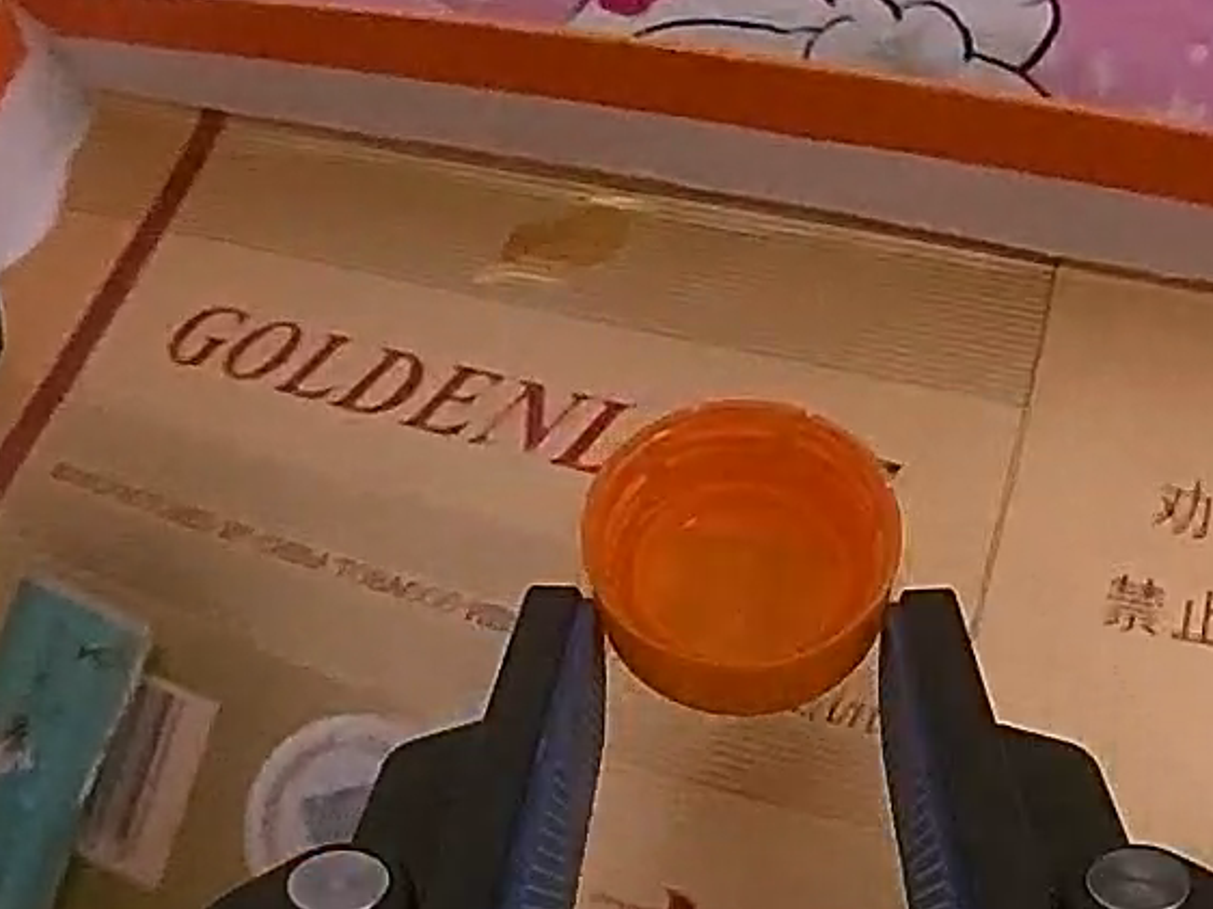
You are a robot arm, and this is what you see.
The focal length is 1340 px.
Question: Set the gripper width for the orange cap: how wide is it?
Answer: 3.0 centimetres

